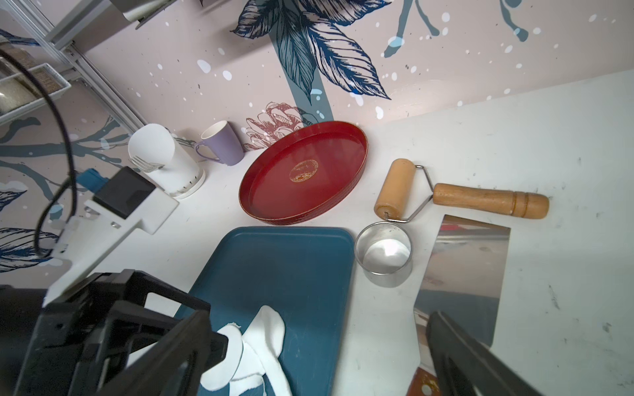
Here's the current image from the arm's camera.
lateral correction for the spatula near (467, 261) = right
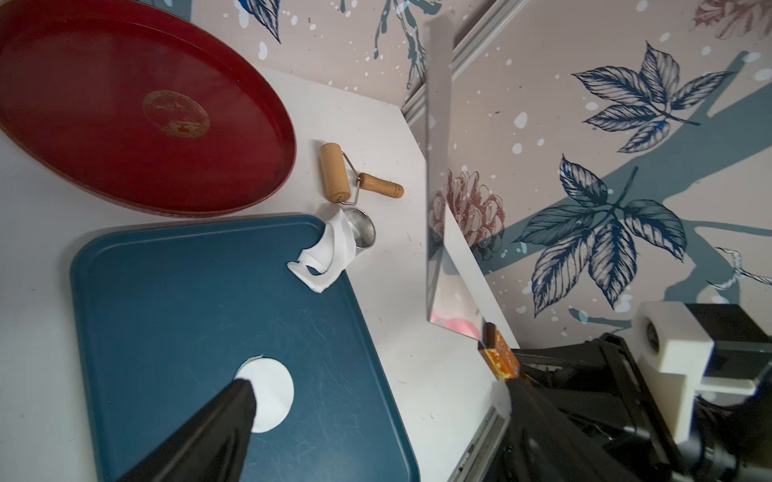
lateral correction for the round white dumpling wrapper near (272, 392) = left
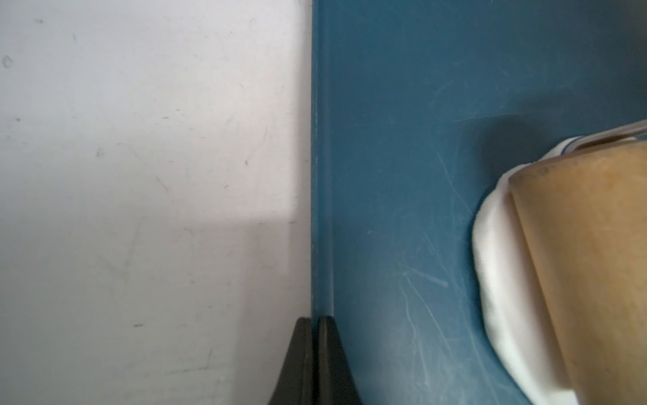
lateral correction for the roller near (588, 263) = right
